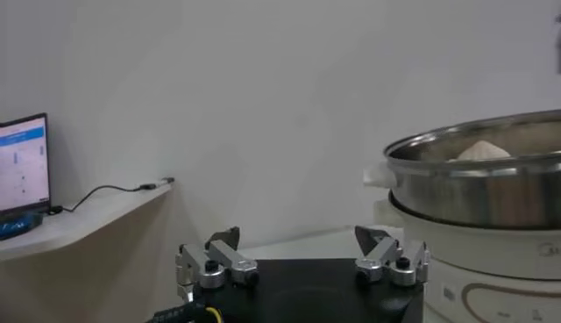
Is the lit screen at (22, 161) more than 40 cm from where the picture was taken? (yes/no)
yes
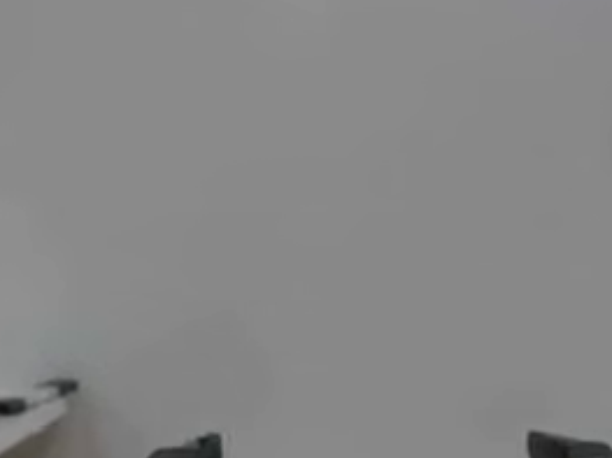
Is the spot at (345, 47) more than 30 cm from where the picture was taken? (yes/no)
yes
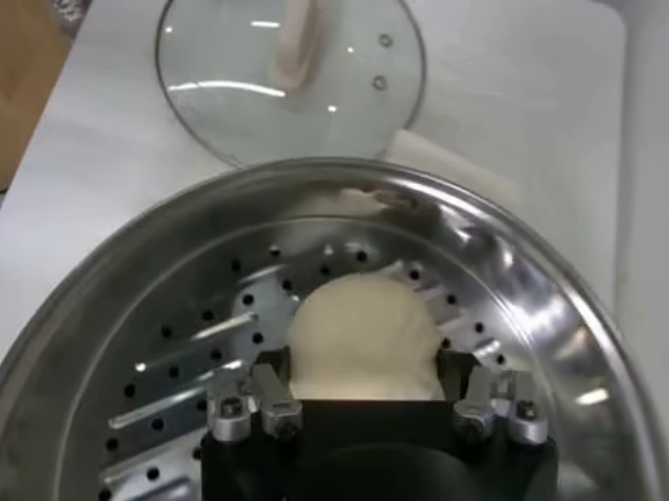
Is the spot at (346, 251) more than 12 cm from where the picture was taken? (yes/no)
yes
